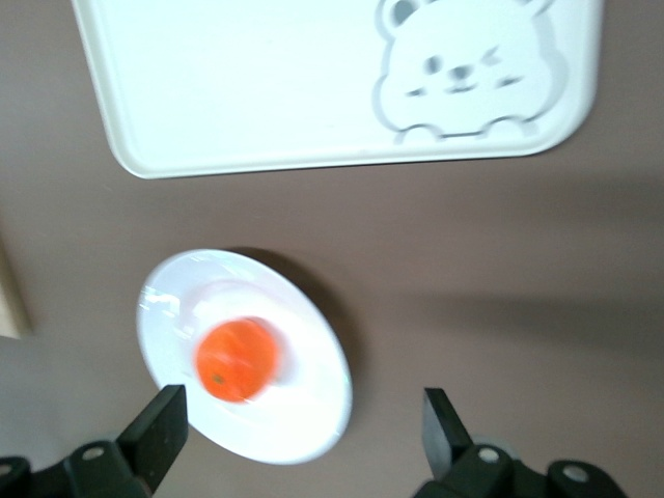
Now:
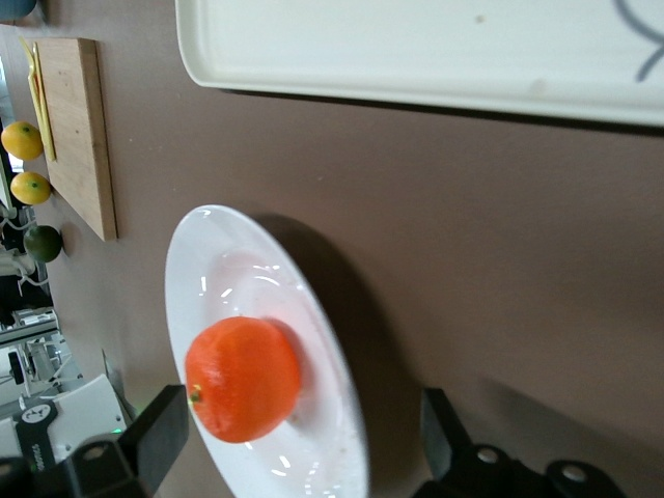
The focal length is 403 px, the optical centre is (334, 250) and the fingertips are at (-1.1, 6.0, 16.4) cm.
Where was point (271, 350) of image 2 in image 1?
[256, 332]
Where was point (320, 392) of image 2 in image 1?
[293, 349]
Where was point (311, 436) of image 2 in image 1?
[294, 381]
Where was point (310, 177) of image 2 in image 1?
[250, 218]
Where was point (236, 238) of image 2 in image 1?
[209, 267]
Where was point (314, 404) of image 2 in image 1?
[291, 360]
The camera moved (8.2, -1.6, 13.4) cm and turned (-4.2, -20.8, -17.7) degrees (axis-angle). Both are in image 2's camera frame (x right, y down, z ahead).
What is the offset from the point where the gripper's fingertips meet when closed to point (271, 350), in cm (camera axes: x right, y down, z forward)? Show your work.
Same point in image 1: (256, 332)
Lens distortion: small
Corrected for the turn = (256, 332) rotated by (4.2, 20.8, 17.7) degrees = (385, 296)
Shift in x = 385 - 271 = 114 px
Pixels from centre = 385 - 334 = 51 px
Depth = (focal length × move right - pixels from centre × move ahead) / shift = (403 × 8.2 - 51 × 13.4) / 114 = (3304.6 - 683.4) / 114 = 2621.2 / 114 = 23.0 cm
Right of the camera = (x - centre x) × depth / focal length = (271 - 334) × 23.0 / 403 = -3.6 cm
Down from the camera = (y - centre y) × depth / focal length = (350 - 250) × 23.0 / 403 = 5.7 cm
Offset = (right, down, depth) - fingertips = (-3.6, 5.7, 23.0) - (-1.1, 6.0, 16.4) = (-2.5, -0.3, 6.6) cm
Would the fingertips close on that exact spot? no
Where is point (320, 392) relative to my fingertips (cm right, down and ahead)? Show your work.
Same point in image 1: (293, 349)
Lens distortion: small
Corrected for the turn = (293, 349) rotated by (4.2, 20.8, 17.7) degrees = (415, 325)
Shift in x = 415 - 320 = 95 px
Pixels from centre = 415 - 334 = 81 px
Depth = (focal length × move right - pixels from centre × move ahead) / shift = (403 × 8.2 - 81 × 13.4) / 95 = (3304.6 - 1085.4) / 95 = 2219.2 / 95 = 23.4 cm
Right of the camera = (x - centre x) × depth / focal length = (320 - 334) × 23.4 / 403 = -0.8 cm
Down from the camera = (y - centre y) × depth / focal length = (392 - 250) × 23.4 / 403 = 8.2 cm
Offset = (right, down, depth) - fingertips = (-0.8, 8.2, 23.4) - (-1.1, 6.0, 16.4) = (0.3, 2.2, 7.0) cm
Would the fingertips close on that exact spot? no
